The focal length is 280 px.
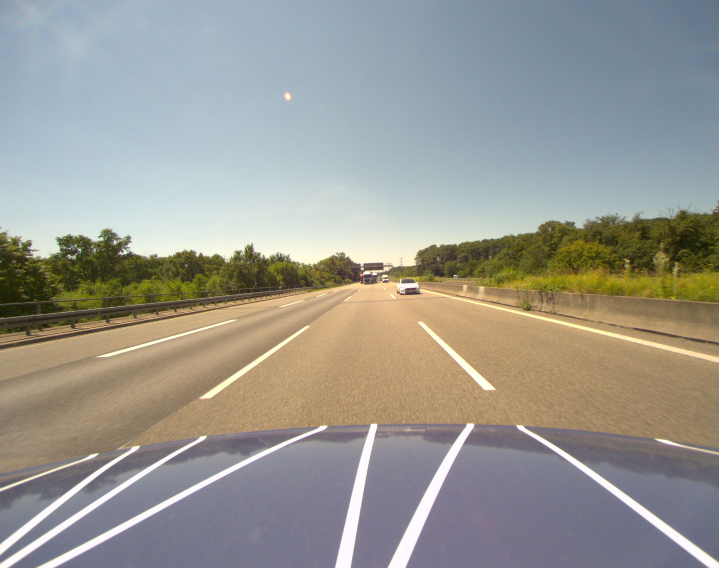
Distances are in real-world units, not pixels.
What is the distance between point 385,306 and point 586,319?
9.51 m

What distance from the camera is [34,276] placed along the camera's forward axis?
13.3 metres

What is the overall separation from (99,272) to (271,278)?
66.1m

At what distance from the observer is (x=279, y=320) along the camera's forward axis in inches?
488

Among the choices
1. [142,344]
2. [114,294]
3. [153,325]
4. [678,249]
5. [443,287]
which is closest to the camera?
[142,344]

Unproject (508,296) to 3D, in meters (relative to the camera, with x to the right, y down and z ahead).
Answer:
(7.16, 0.61, 13.26)

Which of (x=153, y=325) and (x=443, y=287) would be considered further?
(x=443, y=287)

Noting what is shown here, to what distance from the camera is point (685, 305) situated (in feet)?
19.4

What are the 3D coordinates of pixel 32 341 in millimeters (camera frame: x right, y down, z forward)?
(-10062, 1782, 9375)

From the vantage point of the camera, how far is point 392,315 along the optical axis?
11930 millimetres

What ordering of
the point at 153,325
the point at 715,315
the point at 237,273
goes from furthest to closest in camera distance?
the point at 237,273
the point at 153,325
the point at 715,315

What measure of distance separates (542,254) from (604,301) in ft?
246

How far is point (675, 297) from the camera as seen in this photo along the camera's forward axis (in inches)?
254

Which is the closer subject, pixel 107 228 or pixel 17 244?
pixel 17 244

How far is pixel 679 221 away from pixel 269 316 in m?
83.8

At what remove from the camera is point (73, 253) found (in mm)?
83137

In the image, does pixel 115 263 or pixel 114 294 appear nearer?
pixel 114 294

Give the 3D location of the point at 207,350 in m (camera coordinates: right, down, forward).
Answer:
(-3.82, 1.70, 7.45)

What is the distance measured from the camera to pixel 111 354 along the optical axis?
7545 mm

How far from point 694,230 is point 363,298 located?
7642 cm

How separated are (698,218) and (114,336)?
90352 millimetres

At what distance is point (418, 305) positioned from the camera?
1568cm

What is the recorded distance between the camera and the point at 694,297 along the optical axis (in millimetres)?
6116
